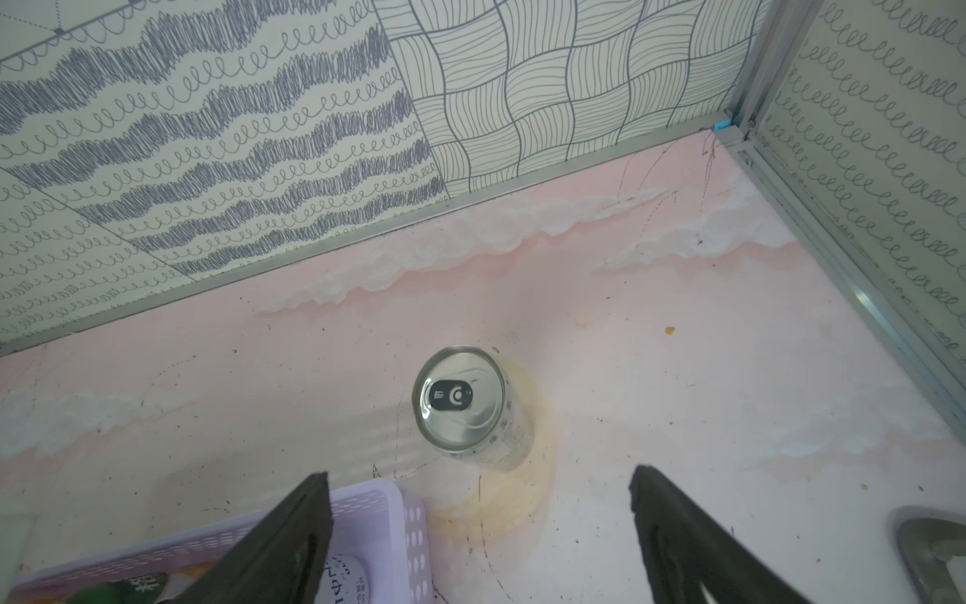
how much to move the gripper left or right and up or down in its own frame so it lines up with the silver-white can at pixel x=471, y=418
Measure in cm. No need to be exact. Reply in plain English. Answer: It's 1 cm left and 5 cm down.
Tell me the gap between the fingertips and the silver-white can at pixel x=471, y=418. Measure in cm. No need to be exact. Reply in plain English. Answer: Looks like 9 cm.
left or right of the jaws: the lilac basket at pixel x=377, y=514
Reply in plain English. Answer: Left.
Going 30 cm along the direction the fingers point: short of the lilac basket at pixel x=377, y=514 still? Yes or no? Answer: no
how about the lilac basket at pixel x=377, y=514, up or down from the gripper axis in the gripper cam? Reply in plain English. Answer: Looks like down.
